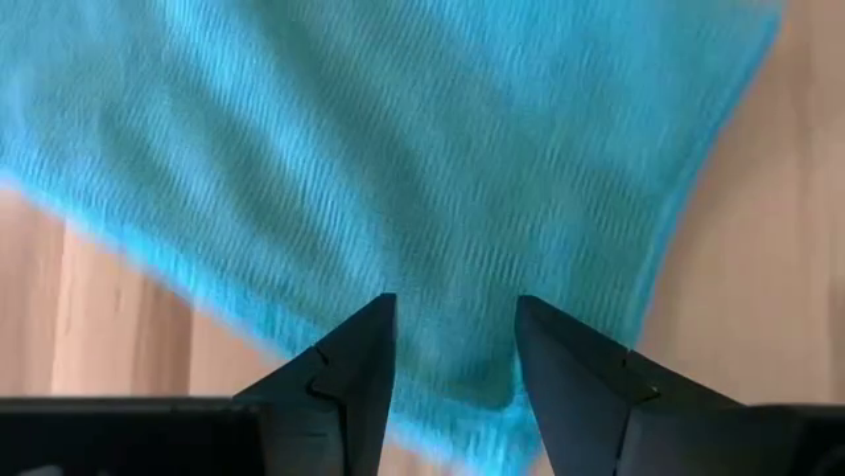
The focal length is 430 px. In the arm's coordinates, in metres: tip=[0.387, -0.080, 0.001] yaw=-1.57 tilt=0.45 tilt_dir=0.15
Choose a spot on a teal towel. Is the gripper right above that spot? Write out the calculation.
Teal towel: pixel (324, 152)
Going straight down, the gripper lands at: (465, 314)
Gap right in the image ≈ -0.040 m
Gap up in the image ≈ 0.046 m
Image right, in the arm's axes = (cos(yaw), sin(yaw)) = (cos(-1.57), sin(-1.57)) = (0.001, -1.000)
Image up, in the arm's axes = (-sin(yaw), cos(yaw)) = (1.000, 0.001)
Move = gap right × image right + gap up × image up = -0.040 × (0.001, -1.000) + 0.046 × (1.000, 0.001) = (0.046, 0.040) m
Target = tip + move = (0.387, -0.080) + (0.046, 0.040) = (0.433, -0.040) m
Distance to move = √(0.046² + 0.040²) = 0.061 m
Lined up (within 0.02 m)? 0.061 ≥ 0.02, so no
